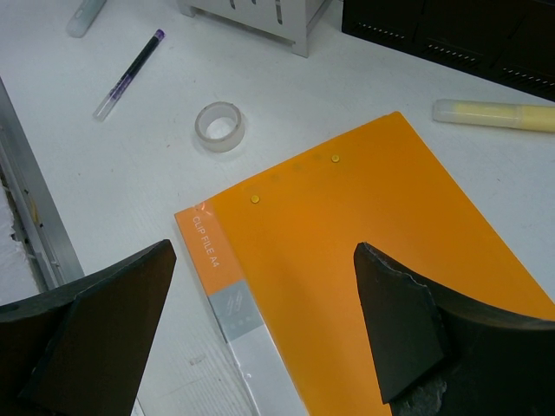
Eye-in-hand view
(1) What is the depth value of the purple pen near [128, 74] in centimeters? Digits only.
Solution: 40.5
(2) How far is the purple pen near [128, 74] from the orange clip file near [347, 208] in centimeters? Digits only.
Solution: 30.7
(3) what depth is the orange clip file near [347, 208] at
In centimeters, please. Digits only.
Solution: 31.0
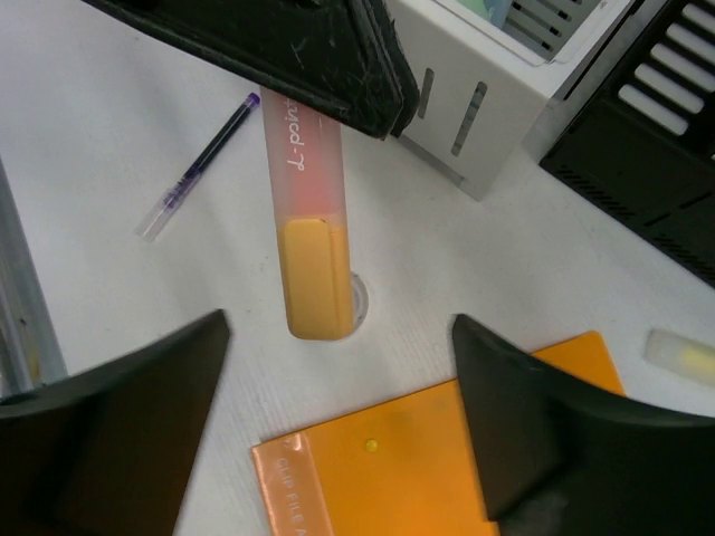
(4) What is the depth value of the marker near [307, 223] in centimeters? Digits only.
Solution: 13.5
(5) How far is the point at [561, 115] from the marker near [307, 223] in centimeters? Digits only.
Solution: 29.0
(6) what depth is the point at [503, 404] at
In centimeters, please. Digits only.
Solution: 10.1
